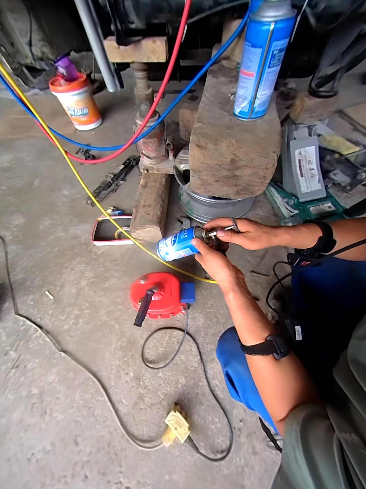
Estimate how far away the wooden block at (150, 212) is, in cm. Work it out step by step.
Opposite edges: (155, 173), (145, 243)
Actual size ≈ 36.7 cm
Apparent size = √((155 − 145)² + (243 − 173)²) = 71 px
Focal length ≈ 160 px
Depth = focal length × actual size / apparent size = 160 × 36.7 / 71 = 82.7 cm
